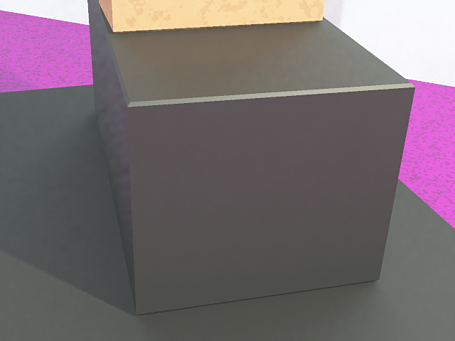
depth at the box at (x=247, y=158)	15.7 centimeters.
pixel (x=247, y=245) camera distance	17.0 centimeters.
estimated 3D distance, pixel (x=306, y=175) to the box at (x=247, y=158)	1.7 centimeters.
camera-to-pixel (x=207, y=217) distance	16.2 centimeters.
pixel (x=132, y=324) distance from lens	17.0 centimeters.
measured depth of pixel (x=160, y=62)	16.6 centimeters.
